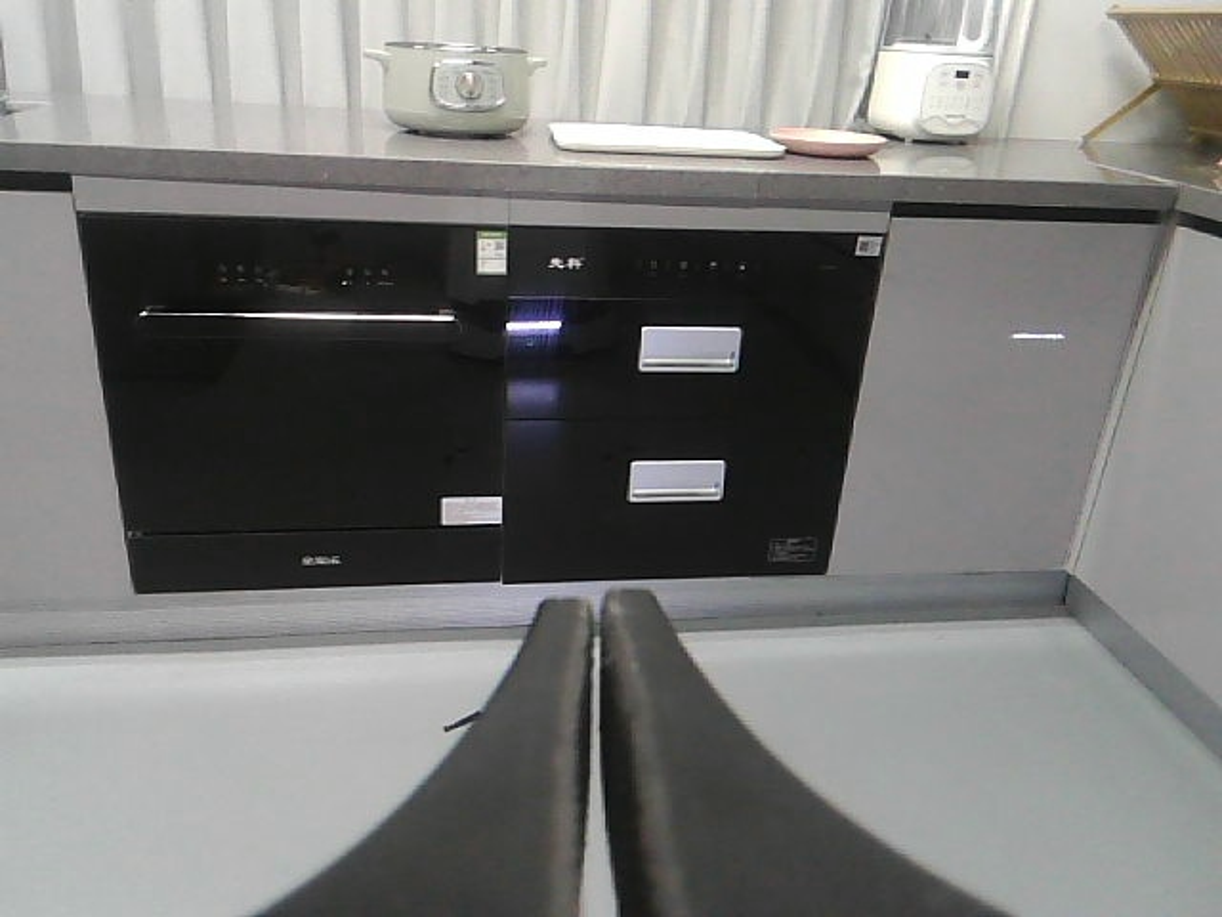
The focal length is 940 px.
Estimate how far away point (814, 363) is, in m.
1.553
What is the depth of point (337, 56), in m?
1.830
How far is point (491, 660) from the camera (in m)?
1.619
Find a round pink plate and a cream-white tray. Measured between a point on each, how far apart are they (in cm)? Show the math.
Round pink plate: pixel (831, 142), depth ~ 155.5 cm
Cream-white tray: pixel (667, 138), depth ~ 165.2 cm
Gap across the image ~ 26.4 cm
Depth gap = 165.2 - 155.5 = 9.7 cm
Distance = sqrt(gap across the image**2 + depth gap**2) = sqrt(26.4**2 + 9.7**2) = 28.1 cm
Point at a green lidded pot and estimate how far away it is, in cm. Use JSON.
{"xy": [455, 86], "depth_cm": 149.1}
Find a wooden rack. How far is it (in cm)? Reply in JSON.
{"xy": [1169, 65], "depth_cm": 193.3}
